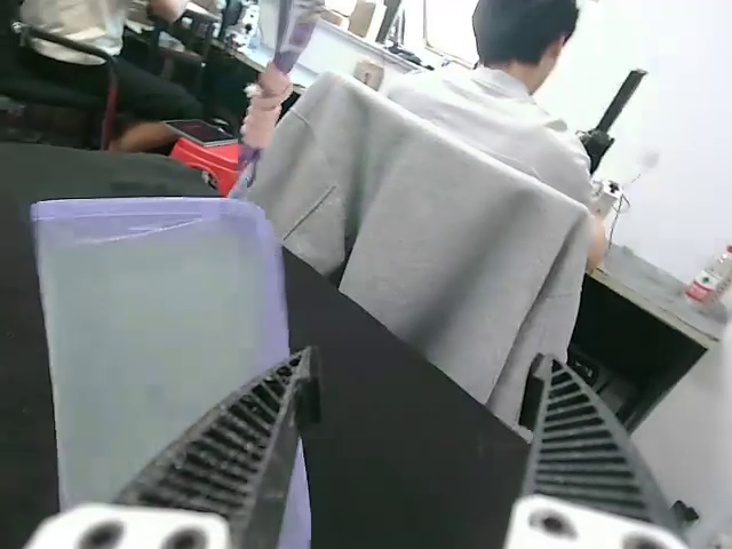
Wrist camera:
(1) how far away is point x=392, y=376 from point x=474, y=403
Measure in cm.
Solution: Roughly 9.3 centimeters.
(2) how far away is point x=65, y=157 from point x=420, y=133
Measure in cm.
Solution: Roughly 45.3 centimeters.
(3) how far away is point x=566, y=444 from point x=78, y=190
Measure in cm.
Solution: Roughly 63.1 centimeters.
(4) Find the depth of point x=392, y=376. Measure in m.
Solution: Looks like 0.533 meters.
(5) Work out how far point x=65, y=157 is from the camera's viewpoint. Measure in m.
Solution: Point x=65, y=157 sits about 0.654 meters away.
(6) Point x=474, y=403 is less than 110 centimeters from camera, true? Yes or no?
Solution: Yes
